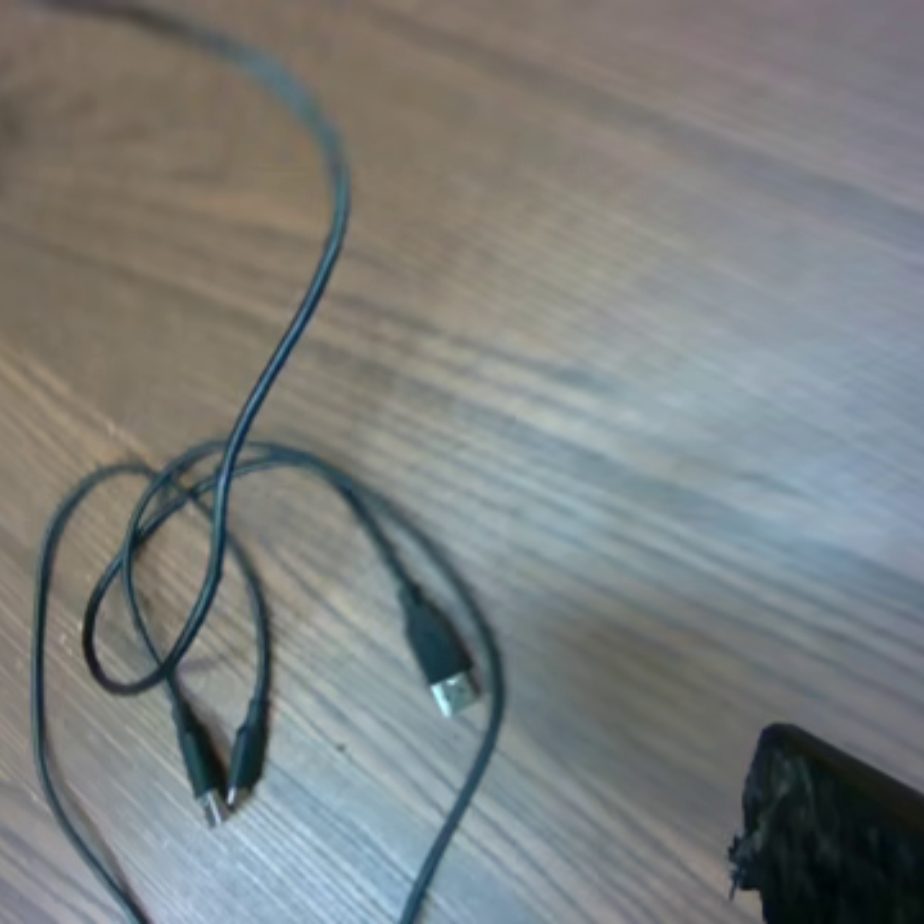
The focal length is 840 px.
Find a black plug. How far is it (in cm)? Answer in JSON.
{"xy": [435, 640], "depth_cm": 30.7}
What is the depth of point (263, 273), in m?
0.351
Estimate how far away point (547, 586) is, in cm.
30.0
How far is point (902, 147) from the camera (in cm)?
27.1
